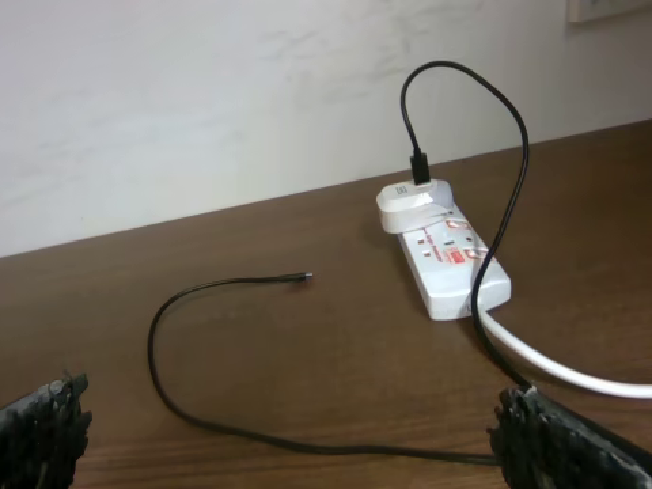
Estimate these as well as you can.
> Find the distance between the socket at (x=448, y=257) and the camera.
A. 377 millimetres
B. 182 millimetres
A.
> Find the distance between the point at (x=458, y=348) and the camera.
A. 167 millimetres
B. 625 millimetres
C. 323 millimetres
C.
> Find the distance between the point at (x=146, y=112) and the camera.
A. 1150 millimetres
B. 553 millimetres
C. 2393 millimetres
D. 266 millimetres
B.
> Find the distance between the point at (x=397, y=216) and the camera.
A. 771 millimetres
B. 1415 millimetres
C. 420 millimetres
C.
> Find the distance between the point at (x=610, y=345) and the camera.
A. 140 millimetres
B. 1381 millimetres
C. 301 millimetres
D. 644 millimetres
C.
